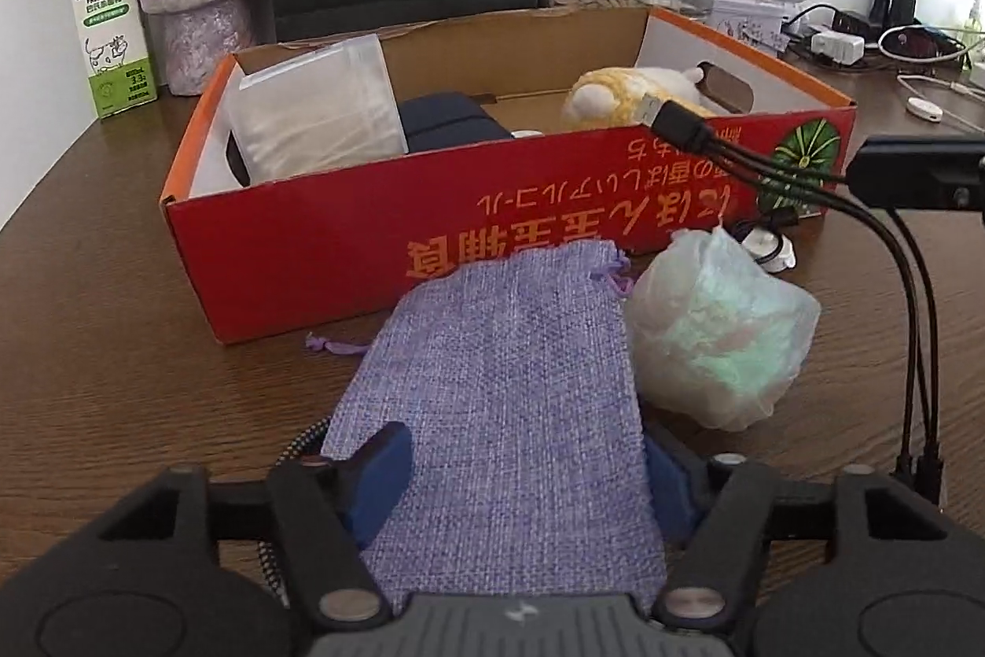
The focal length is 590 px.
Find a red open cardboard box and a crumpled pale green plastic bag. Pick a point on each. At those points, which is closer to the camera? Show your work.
Red open cardboard box: at (341, 242), depth ~ 21.5 cm
Crumpled pale green plastic bag: at (718, 321), depth ~ 16.2 cm
Compare the depths: 16.2 < 21.5
Answer: crumpled pale green plastic bag
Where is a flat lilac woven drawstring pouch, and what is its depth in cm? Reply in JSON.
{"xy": [514, 392], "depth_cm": 17.4}
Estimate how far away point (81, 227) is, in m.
0.313
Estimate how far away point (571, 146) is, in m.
0.223
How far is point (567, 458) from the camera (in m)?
0.153
